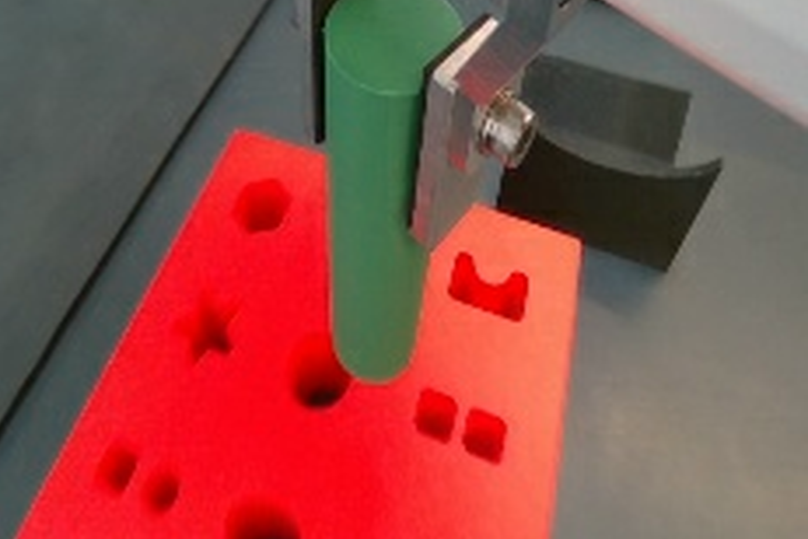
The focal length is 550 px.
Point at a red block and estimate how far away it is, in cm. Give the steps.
Pixel: (267, 526)
Edges: (103, 374), (549, 519)
Apparent size = √((549 − 103)² + (519 − 374)²) = 469 px
Actual size ≈ 22.7 cm
Depth = focal length × actual size ÷ apparent size = 550 × 22.7 ÷ 469 = 26.6 cm
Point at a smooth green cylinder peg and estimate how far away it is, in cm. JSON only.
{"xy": [383, 36], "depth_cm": 12.7}
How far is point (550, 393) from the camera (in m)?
0.28
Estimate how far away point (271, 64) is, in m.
0.49
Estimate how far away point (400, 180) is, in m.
0.14
